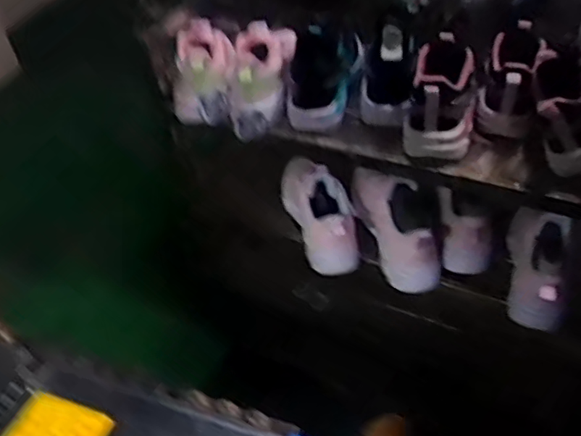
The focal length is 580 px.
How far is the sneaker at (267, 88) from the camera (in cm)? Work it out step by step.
Edge pixels: (266, 22), (241, 141)
Actual size across the view ≈ 17.6 cm
Size in the image = √((266 - 241)² + (141 - 22)²) = 122 px
Depth = focal length · actual size / size in the image = 580 · 17.6 / 122 = 83.7 cm
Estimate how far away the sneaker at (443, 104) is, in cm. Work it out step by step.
Edge pixels: (449, 32), (434, 158)
Actual size across the view ≈ 17.6 cm
Size in the image = √((449 - 434)² + (158 - 32)²) = 127 px
Depth = focal length · actual size / size in the image = 580 · 17.6 / 127 = 80.4 cm
